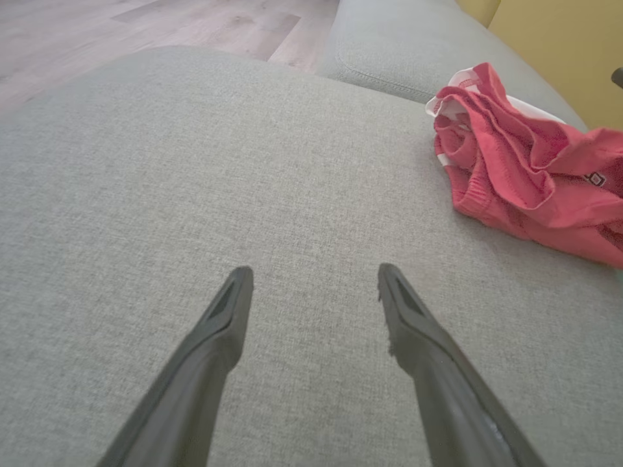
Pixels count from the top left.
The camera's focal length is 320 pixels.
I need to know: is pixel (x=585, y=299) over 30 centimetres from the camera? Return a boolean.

False

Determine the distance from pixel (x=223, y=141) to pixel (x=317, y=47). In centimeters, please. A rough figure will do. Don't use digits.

One hundred seventy-two centimetres

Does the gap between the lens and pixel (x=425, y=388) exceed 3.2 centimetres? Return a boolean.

True

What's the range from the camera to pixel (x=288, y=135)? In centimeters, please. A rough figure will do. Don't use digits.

Twenty-six centimetres

